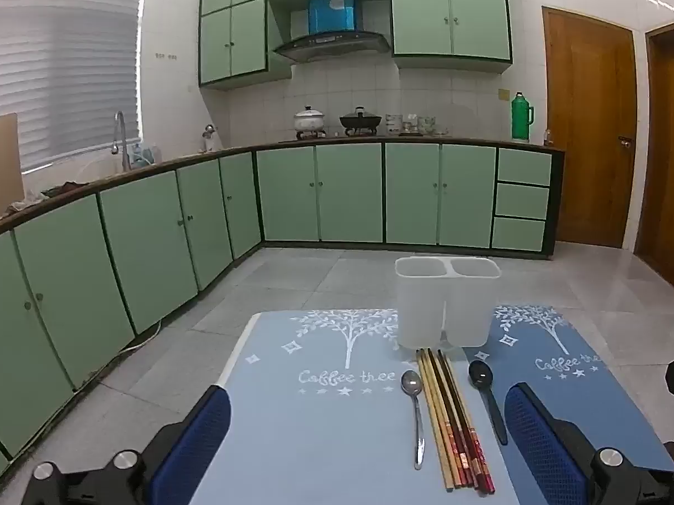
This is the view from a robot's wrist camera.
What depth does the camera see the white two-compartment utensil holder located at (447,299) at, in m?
0.470

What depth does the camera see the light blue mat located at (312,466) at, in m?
0.319

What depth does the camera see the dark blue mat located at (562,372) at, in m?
0.429

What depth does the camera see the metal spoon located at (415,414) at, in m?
0.386

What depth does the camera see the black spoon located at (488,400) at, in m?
0.391

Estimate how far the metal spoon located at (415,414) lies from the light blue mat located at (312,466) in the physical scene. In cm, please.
13.8

